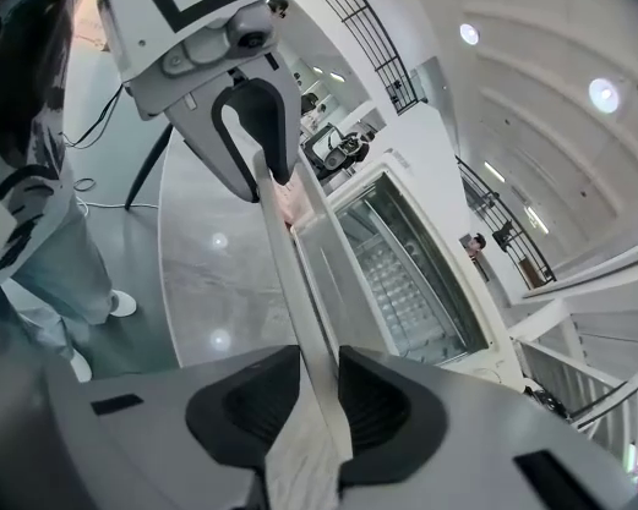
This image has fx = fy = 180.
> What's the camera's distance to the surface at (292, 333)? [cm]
27.8 centimeters or so.
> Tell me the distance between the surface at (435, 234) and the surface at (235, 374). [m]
roughly 0.272 meters
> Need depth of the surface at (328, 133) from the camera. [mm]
About 4308 millimeters.
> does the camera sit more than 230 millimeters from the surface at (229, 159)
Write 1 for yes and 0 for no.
0
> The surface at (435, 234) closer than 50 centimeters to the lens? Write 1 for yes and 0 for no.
1
